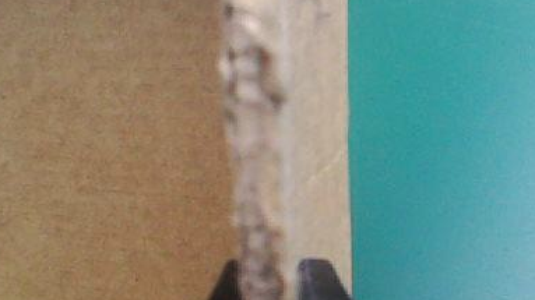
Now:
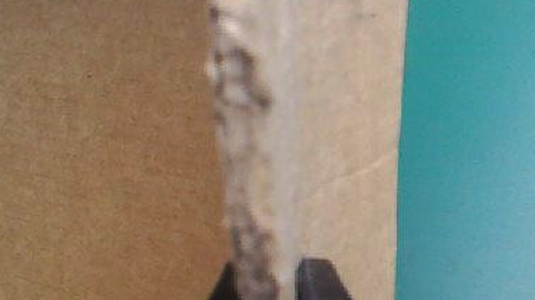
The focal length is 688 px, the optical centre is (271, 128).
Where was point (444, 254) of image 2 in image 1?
[388, 265]
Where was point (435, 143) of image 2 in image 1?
[381, 163]
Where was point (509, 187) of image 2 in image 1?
[447, 201]
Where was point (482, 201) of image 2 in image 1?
[423, 215]
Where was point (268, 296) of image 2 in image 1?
moved
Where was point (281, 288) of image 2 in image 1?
moved
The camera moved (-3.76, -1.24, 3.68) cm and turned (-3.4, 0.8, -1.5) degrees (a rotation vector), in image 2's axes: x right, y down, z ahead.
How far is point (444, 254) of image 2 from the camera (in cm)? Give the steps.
Same point in image 1: (388, 265)
Lens distortion: small
With the camera's turn undone = (388, 265) rotated by (3.4, -0.8, 1.5) degrees = (374, 226)
Parallax in x = 374 − 444 = -70 px
Pixels from centre = 374 − 271 = 103 px
Depth = (focal length × move right − pixels from centre × move ahead) / parallax = (688 × (-3.76) − 103 × 3.68) / (-70) = (-2586.88 − 379.04) / (-70) = -2965.92 / (-70) = 42.4 cm
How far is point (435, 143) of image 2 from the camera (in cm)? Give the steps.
Same point in image 1: (381, 163)
Lens distortion: small
With the camera's turn undone = (381, 163) rotated by (3.4, -0.8, 1.5) degrees = (371, 125)
Parallax in x = 371 − 435 = -64 px
Pixels from centre = 371 − 271 = 100 px
Depth = (focal length × move right − pixels from centre × move ahead) / parallax = (688 × (-3.76) − 100 × 3.68) / (-64) = (-2586.88 − 368) / (-64) = -2954.88 / (-64) = 46.2 cm
